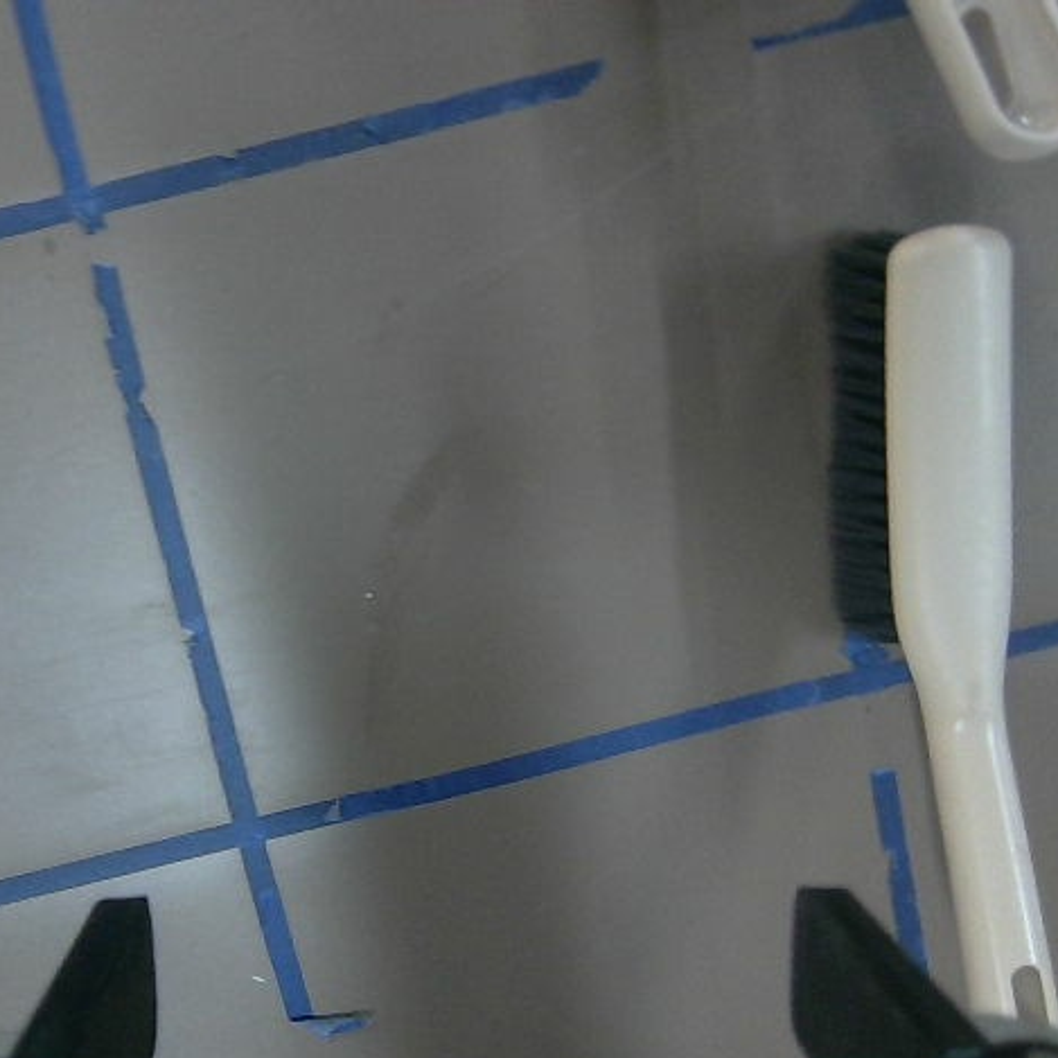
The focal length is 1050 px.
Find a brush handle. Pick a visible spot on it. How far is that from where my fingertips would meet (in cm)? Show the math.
Where the fingertips would meet: at (466, 920), depth ≈ 16.0 cm
Brush handle: at (948, 276), depth ≈ 31.8 cm
Ahead = object depth - fingertip depth = 31.8 - 16.0 = 15.8 cm
Right of the fingertips ≈ 15.9 cm
Down from the fingertips ≈ -13.9 cm
Distance = sqrt(ahead^2 + right^2 + down^2) = sqrt(15.8^2 + 15.9^2 + (-13.9)^2) = 26.4 cm
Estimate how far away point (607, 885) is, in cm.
40.4
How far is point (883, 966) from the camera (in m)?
0.122
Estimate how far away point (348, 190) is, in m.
0.364
